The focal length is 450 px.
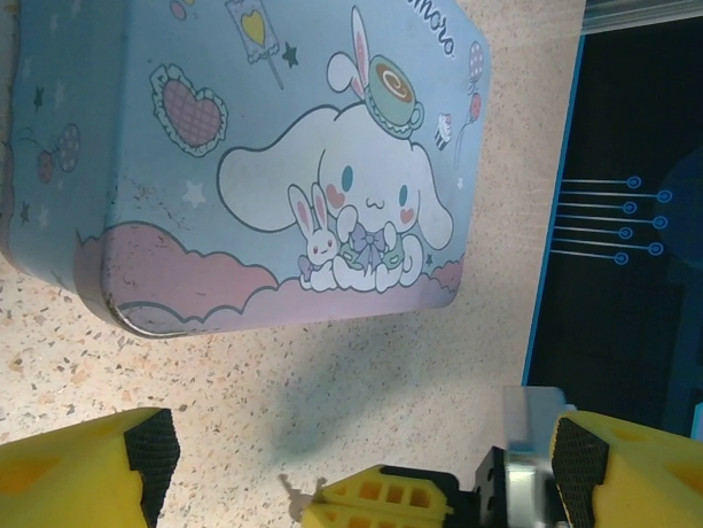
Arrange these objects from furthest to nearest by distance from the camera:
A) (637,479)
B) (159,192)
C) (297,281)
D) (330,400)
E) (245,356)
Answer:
(330,400) > (245,356) > (297,281) > (159,192) > (637,479)

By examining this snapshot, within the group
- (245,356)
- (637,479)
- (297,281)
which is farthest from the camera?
(245,356)

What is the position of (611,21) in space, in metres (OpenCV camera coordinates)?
(0.387, -0.360, 0.656)

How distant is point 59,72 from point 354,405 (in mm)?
248

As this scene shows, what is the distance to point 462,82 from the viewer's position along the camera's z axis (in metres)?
0.196

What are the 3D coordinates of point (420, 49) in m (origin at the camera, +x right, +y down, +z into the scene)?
(0.025, -0.079, 0.165)

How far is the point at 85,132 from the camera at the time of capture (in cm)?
9.5

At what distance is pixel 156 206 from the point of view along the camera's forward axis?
0.307 ft

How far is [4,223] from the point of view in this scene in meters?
0.131

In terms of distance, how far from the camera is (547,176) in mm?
591

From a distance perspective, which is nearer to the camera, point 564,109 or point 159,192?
point 159,192

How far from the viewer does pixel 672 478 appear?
63 mm

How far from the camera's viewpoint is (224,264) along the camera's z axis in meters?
0.109

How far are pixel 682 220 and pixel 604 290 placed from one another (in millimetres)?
133

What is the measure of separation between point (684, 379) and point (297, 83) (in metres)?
0.663

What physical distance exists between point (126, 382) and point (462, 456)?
0.401 metres

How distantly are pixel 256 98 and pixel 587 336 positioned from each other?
0.661 m

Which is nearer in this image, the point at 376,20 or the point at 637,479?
the point at 637,479

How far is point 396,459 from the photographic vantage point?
1.163ft

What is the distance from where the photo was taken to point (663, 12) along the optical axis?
0.619 m

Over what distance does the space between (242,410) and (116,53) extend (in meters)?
0.175

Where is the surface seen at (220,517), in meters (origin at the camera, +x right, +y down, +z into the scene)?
(-0.064, 0.124, 0.217)

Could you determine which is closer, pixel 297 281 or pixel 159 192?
pixel 159 192
